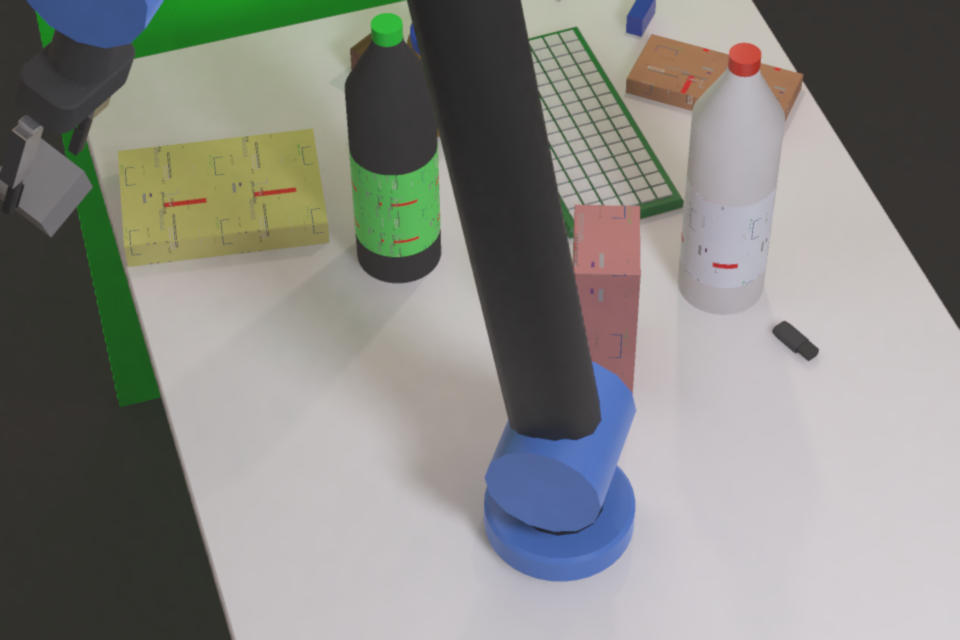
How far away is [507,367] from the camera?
5.940 feet

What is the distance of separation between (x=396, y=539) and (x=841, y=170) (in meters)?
0.673

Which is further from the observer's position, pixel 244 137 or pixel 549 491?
pixel 244 137

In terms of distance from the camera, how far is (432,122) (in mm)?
2084

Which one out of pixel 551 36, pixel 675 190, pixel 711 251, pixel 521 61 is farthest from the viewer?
pixel 551 36

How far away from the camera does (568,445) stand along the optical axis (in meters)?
1.859

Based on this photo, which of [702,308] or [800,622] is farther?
[702,308]

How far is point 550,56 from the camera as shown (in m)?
2.422

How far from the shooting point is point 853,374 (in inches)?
83.81

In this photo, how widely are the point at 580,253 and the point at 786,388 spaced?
0.270 m

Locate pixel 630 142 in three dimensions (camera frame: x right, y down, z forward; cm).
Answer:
(16.3, -19.2, 232.8)

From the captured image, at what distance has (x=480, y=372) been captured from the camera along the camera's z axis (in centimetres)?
213.5

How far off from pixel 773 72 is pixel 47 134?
165.9cm

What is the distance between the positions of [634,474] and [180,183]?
59.1 centimetres

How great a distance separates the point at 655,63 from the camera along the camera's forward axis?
2.404 m

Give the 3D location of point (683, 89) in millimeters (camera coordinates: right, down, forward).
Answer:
(224, -254, 2375)

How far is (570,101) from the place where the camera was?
93.39 inches

